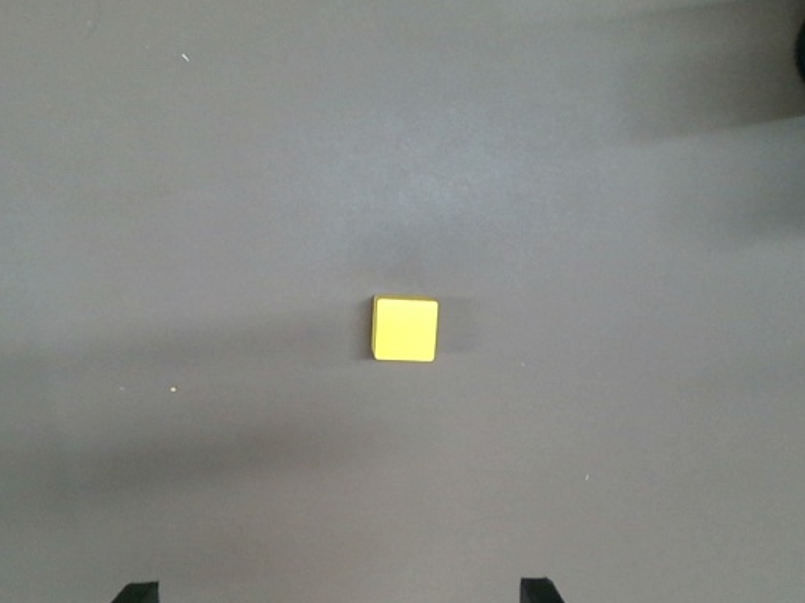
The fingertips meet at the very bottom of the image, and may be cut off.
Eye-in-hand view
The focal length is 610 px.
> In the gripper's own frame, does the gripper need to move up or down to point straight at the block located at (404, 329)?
up
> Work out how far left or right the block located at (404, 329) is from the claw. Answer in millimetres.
right by 33 mm
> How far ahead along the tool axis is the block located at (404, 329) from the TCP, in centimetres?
34.4 cm
